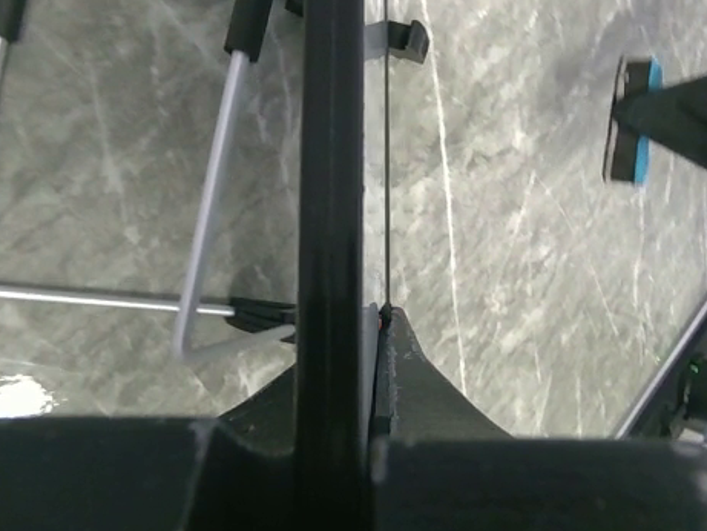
Q1. Depth-wise, which is further back, pixel 531,180 or pixel 278,122?
A1. Pixel 531,180.

Q2. i need the depth for pixel 69,306
[inches]
A2. 9.8 inches.

Q3. how far between pixel 74,42 and pixel 641,230
[inches]
A3. 17.7 inches.

Q4. Depth check: which is nearer the camera, pixel 74,42 or pixel 641,230?
A4. Pixel 74,42.

